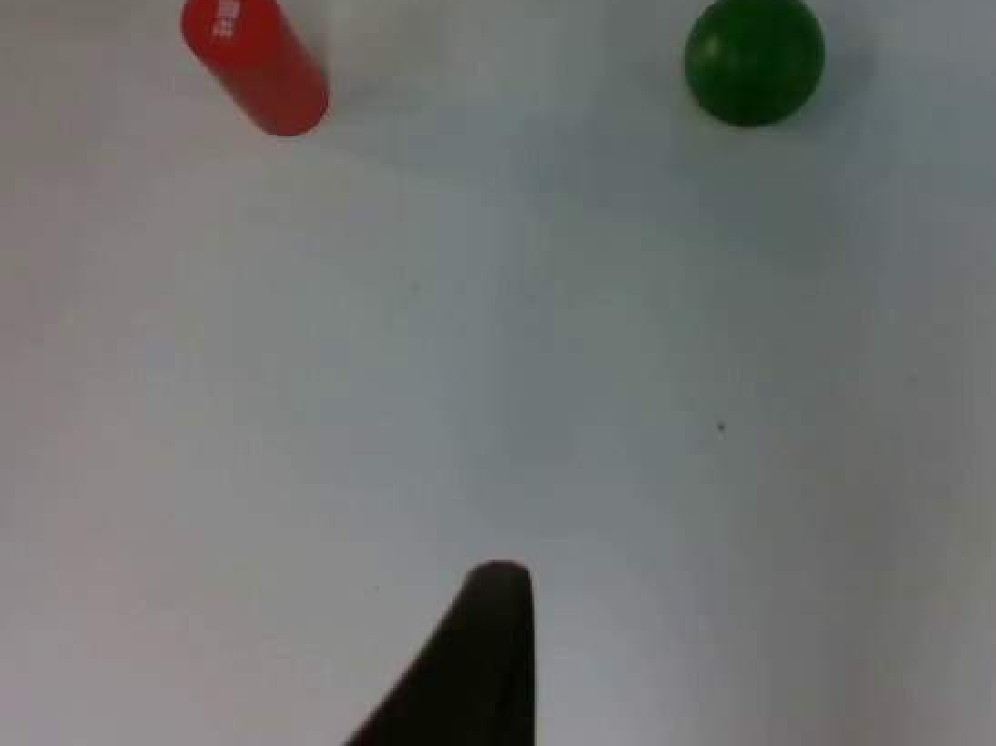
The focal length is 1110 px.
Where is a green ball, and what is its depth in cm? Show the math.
Location: (752, 53)
Edge pixels: (683, 56), (823, 56)
Apparent size = 823 - 683 = 140 px
Actual size ≈ 4.4 cm
Depth = focal length * actual size / apparent size = 1110 * 4.4 / 140 = 34.9 cm
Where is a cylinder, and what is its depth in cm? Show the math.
Location: (255, 53)
Edge pixels: (219, 80), (293, 31)
Apparent size = sqrt((293 - 219)^2 + (80 - 31)^2) = 89 px
Actual size ≈ 2.7 cm
Depth = focal length * actual size / apparent size = 1110 * 2.7 / 89 = 33.7 cm
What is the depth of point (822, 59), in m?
0.355
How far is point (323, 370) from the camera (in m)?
0.370
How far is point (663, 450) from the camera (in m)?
0.360
